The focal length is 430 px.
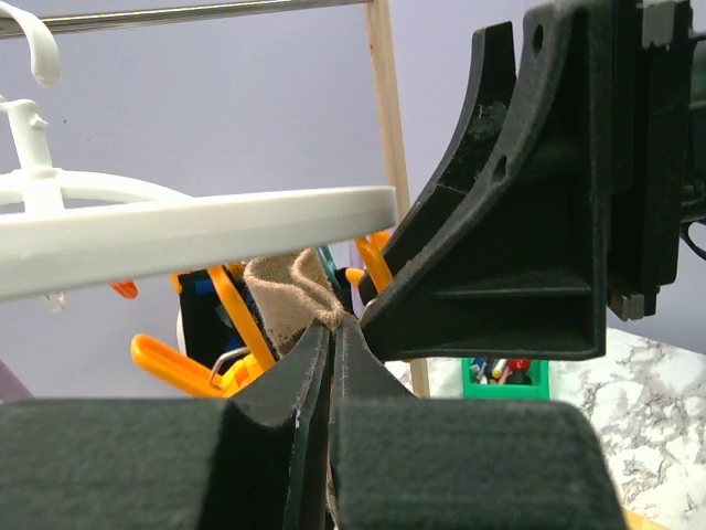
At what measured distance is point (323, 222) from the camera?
134 mm

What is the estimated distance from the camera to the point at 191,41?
0.60m

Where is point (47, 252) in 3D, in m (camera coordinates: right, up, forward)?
(-0.065, 0.004, 0.090)

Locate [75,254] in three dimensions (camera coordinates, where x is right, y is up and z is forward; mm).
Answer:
(-61, 3, 93)

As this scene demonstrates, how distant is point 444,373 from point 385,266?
0.61 m

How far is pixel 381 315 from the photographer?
0.14 m

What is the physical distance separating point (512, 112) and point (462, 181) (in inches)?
2.39

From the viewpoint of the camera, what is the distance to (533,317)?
0.14 metres

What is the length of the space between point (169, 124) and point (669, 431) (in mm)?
806

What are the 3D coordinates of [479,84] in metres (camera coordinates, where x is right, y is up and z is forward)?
(0.047, 0.071, 0.163)

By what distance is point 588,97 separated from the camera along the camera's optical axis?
103mm

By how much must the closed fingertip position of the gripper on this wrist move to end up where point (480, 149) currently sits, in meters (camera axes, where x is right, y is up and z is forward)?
(0.056, 0.067, 0.024)

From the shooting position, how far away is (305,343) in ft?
0.37

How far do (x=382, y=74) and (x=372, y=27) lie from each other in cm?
4.6

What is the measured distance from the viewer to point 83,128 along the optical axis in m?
0.54

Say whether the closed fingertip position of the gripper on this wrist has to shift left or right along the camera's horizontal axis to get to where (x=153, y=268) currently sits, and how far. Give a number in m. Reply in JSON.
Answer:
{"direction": "left", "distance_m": 0.042}

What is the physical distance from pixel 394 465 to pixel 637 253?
0.13 meters

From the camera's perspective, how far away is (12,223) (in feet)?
0.28

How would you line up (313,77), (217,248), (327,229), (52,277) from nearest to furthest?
(52,277) → (217,248) → (327,229) → (313,77)

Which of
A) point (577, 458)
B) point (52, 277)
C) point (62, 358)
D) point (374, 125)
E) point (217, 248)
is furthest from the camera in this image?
point (374, 125)

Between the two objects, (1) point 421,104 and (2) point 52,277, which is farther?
(1) point 421,104

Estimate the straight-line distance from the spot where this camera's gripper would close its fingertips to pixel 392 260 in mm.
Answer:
53

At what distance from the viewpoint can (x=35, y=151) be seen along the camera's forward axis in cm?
24.7

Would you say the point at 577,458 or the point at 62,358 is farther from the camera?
the point at 62,358

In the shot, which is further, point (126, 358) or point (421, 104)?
point (421, 104)

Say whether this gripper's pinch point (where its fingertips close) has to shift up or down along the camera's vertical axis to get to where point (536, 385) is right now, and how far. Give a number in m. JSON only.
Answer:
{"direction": "down", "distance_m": 0.148}

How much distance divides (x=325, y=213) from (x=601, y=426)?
628 mm
